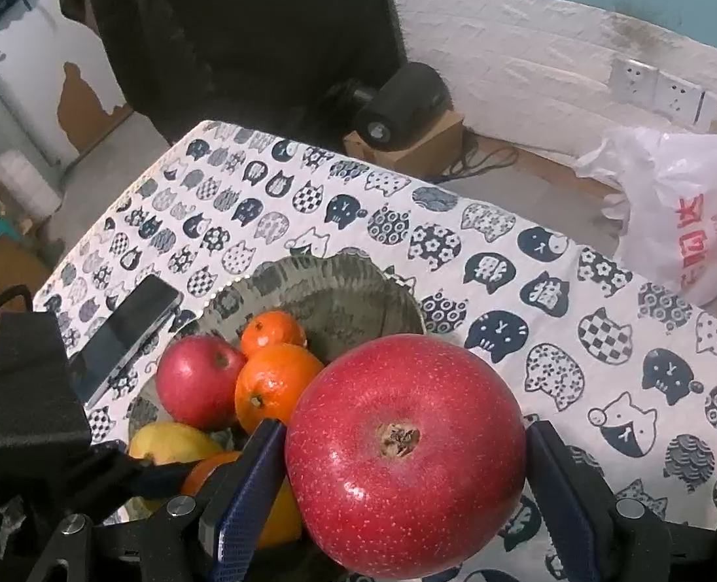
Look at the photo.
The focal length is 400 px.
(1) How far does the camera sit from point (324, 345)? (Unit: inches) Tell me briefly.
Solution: Maybe 12.0 inches.
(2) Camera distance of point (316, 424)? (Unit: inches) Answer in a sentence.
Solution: I'd say 3.8 inches.
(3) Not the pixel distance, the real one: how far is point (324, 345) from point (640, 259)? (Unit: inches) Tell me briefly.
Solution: About 21.1 inches.
